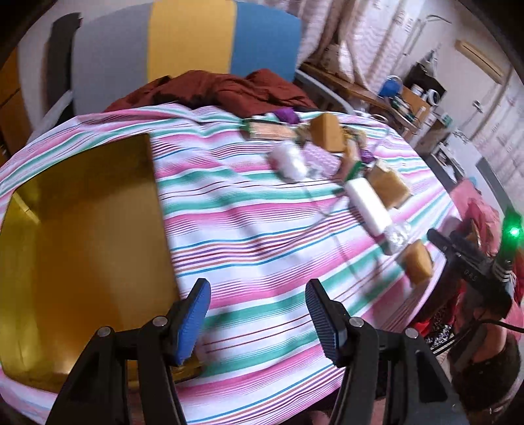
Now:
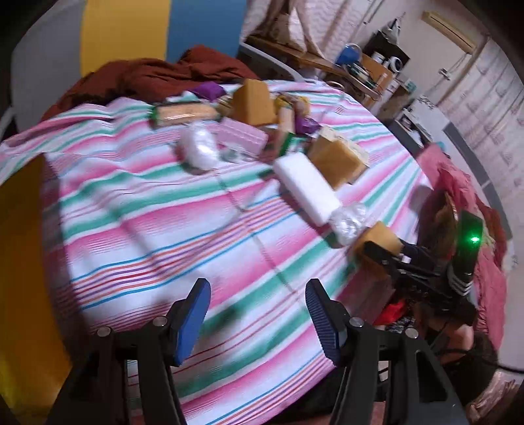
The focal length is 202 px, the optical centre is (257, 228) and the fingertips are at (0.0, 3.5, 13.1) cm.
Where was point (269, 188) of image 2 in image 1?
[342, 202]
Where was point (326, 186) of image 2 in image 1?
[382, 206]
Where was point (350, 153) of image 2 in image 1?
[399, 182]
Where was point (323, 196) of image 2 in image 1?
[380, 213]
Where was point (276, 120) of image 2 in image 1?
[345, 150]
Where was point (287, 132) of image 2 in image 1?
[355, 160]
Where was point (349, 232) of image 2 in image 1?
[398, 242]
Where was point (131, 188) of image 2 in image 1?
[235, 183]
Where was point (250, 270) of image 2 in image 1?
[331, 260]
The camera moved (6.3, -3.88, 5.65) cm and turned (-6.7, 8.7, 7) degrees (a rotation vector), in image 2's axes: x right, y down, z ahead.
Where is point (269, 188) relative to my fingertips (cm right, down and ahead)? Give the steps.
In image 1: (342, 202)
Lens distortion: too large to triangulate
Depth ~ 23.6 cm
Right of the camera = (x - centre x) * depth / focal length = (269 - 257) * 23.6 / 202 = 1.4 cm
Down from the camera = (y - centre y) * depth / focal length = (188 - 228) * 23.6 / 202 = -4.7 cm
Offset = (right, down, depth) - fingertips = (1.4, -4.7, 23.6) - (0.0, 3.5, 13.1) = (1.4, -8.2, 10.5) cm
Between the fingers? no
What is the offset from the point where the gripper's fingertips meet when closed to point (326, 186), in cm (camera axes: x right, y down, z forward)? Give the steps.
In image 1: (382, 206)
Lens distortion: too large to triangulate
Depth ~ 25.3 cm
Right of the camera ~ 9.2 cm
Down from the camera ~ -5.6 cm
Offset = (right, down, depth) - fingertips = (9.2, -5.6, 25.3) - (0.0, 3.5, 13.1) = (9.2, -9.1, 12.2) cm
Between the fingers? no
